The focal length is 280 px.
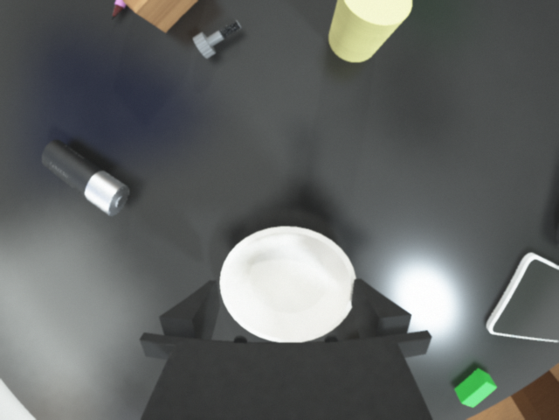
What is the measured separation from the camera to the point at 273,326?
162 mm

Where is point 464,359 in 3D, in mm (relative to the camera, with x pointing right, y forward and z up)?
(157, 174, -126)

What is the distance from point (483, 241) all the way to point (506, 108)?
0.290 ft

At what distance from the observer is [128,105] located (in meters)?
0.144

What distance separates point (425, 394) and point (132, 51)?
1.146ft

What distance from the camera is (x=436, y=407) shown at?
19.2 centimetres

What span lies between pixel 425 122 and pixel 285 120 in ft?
0.257

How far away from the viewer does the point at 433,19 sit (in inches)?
4.58

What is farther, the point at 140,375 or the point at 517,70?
the point at 140,375

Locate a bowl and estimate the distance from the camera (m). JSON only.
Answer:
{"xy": [287, 284], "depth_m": 0.161}

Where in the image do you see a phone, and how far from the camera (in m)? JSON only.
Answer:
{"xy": [529, 302], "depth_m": 0.148}

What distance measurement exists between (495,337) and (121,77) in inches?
13.43

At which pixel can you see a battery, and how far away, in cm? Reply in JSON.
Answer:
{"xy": [86, 177], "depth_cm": 13.8}

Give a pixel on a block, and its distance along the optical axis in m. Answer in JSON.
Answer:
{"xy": [475, 388], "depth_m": 0.164}

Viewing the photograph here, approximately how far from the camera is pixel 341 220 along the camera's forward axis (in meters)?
0.152

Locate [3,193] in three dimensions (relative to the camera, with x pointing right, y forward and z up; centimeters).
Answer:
(-26.6, 17.1, 1.6)

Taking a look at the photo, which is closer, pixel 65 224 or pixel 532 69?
pixel 532 69

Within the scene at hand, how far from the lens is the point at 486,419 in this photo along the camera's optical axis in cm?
134.7

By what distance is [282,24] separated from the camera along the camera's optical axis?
12.6cm

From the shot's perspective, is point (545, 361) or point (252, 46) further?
point (545, 361)

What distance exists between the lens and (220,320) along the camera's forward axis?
0.177 meters

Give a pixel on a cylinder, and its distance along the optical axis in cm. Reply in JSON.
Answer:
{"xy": [364, 26], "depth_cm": 8.2}

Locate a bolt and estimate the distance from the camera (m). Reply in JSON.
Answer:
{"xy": [213, 39], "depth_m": 0.122}
